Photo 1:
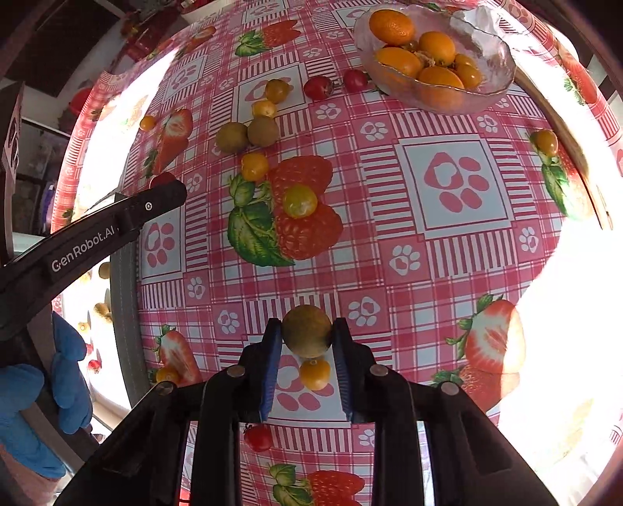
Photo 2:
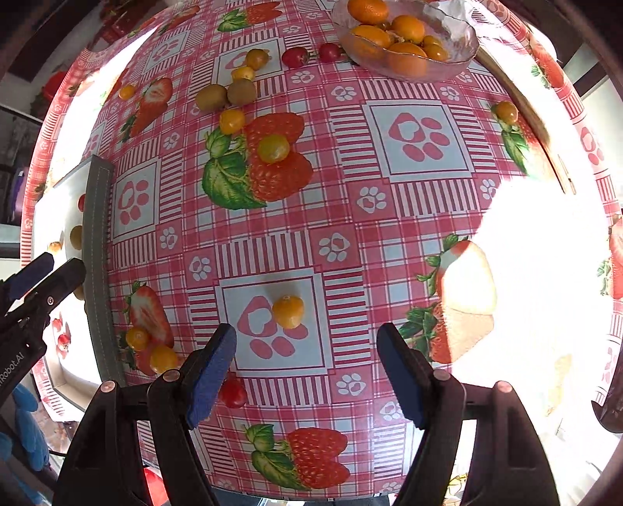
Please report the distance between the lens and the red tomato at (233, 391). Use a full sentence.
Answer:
The distance between the camera and the red tomato at (233, 391) comes out to 146 mm.
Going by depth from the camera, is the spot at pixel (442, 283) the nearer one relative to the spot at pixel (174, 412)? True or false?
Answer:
false
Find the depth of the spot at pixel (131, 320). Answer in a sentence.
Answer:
By my estimate, the spot at pixel (131, 320) is 177 mm from the camera.
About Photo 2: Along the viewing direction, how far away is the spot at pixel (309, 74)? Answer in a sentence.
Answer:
The scene depth at the spot at pixel (309, 74) is 158 mm.
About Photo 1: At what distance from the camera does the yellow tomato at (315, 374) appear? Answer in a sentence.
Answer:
The camera is separated from the yellow tomato at (315, 374) by 134 mm.
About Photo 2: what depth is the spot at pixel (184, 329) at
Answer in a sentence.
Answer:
In camera coordinates, the spot at pixel (184, 329) has a depth of 168 mm.
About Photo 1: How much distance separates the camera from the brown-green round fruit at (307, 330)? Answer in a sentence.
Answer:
The brown-green round fruit at (307, 330) is at a depth of 107 mm.
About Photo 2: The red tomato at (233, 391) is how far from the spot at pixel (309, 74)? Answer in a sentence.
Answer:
In the real scene, the spot at pixel (309, 74) and the red tomato at (233, 391) are separated by 258 mm, point to point.
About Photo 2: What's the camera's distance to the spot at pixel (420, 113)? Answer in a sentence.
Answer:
From where the picture was taken, the spot at pixel (420, 113) is about 144 mm away.
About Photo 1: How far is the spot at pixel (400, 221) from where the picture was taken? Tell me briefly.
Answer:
The spot at pixel (400, 221) sits 140 mm from the camera.
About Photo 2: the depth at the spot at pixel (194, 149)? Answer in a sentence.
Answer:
Relative to the camera, the spot at pixel (194, 149) sits at a depth of 170 mm.
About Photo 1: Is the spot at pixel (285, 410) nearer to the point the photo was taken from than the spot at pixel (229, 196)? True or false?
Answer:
true
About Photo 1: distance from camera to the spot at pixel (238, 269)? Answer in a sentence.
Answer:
By my estimate, the spot at pixel (238, 269) is 170 mm from the camera.
